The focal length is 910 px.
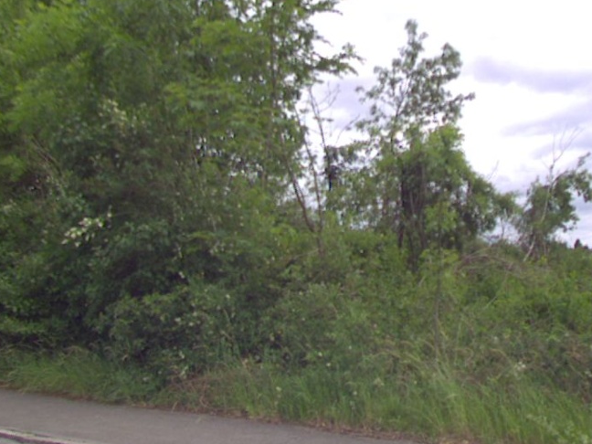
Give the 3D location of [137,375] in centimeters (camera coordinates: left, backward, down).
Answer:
(192, -1104, 181)

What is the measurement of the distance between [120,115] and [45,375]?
3.49m

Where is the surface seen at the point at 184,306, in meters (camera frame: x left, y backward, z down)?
(1.36, -11.12, 1.01)

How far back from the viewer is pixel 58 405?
11316 mm

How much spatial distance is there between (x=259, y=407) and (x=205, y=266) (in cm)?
243

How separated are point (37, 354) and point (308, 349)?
158 inches

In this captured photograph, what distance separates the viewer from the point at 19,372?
42.1 ft

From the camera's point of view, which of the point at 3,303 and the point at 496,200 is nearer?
the point at 3,303

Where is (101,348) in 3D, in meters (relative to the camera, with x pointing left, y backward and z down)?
(2.68, -12.60, 1.71)

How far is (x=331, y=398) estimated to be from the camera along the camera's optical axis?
30.2ft

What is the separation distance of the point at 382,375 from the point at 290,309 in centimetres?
211

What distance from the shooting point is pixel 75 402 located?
11351 mm

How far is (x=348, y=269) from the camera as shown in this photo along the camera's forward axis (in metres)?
10.4

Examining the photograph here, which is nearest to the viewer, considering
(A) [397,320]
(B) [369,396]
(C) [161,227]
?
(B) [369,396]

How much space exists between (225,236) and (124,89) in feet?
7.41

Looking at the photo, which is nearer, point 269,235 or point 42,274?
point 269,235

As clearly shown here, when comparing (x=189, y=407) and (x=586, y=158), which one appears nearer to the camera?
(x=189, y=407)

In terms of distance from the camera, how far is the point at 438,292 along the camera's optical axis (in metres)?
12.5

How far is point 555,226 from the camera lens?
34082 mm

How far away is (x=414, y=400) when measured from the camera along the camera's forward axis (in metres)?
8.59

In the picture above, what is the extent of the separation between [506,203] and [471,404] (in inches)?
558

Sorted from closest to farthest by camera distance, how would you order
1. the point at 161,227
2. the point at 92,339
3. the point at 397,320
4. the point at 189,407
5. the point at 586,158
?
the point at 189,407 → the point at 161,227 → the point at 397,320 → the point at 92,339 → the point at 586,158

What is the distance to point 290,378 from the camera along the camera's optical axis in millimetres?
10181
